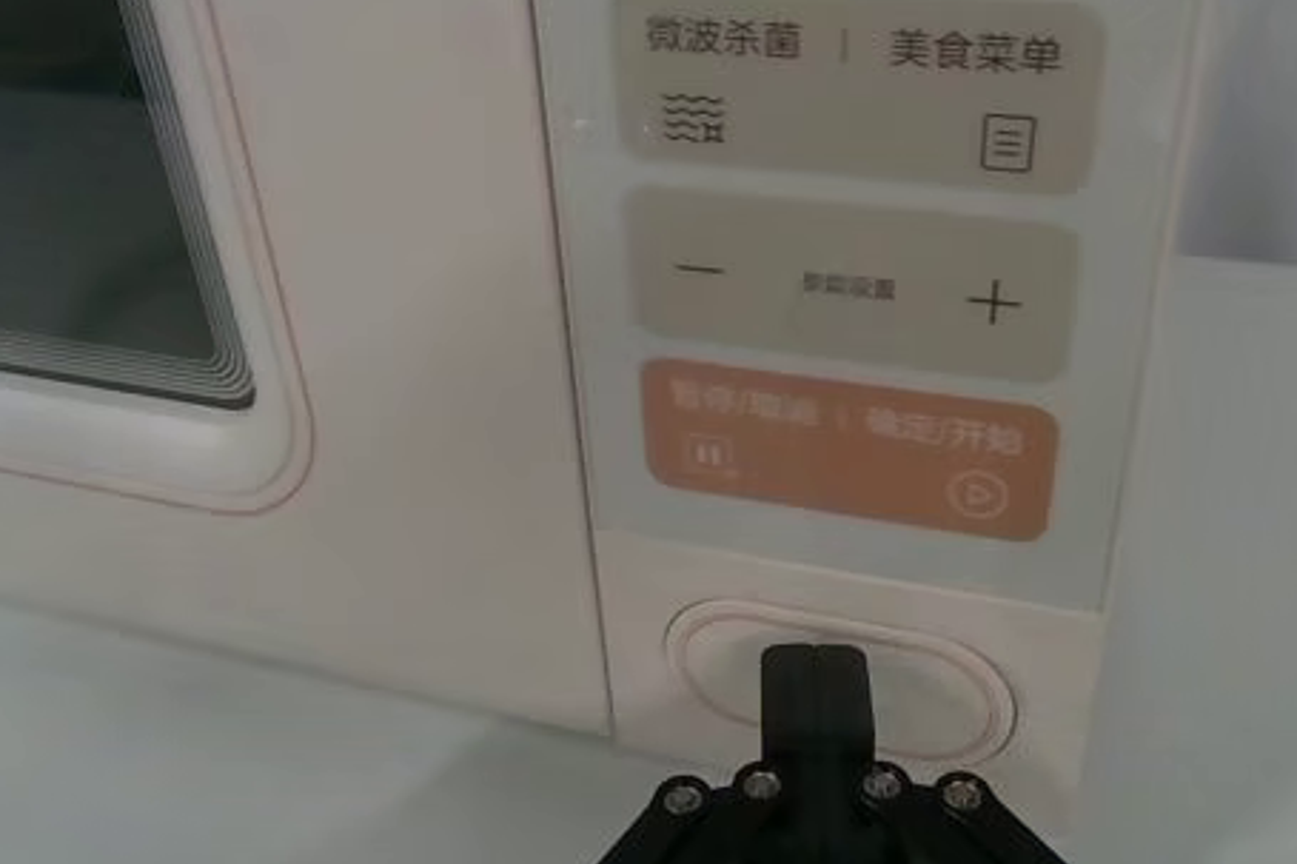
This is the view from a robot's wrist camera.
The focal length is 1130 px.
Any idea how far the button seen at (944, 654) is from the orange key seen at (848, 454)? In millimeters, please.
~40 mm.
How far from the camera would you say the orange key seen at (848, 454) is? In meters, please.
~0.160 m.
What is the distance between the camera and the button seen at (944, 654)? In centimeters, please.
~17.4 cm.
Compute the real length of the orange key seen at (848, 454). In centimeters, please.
~6.0 cm.
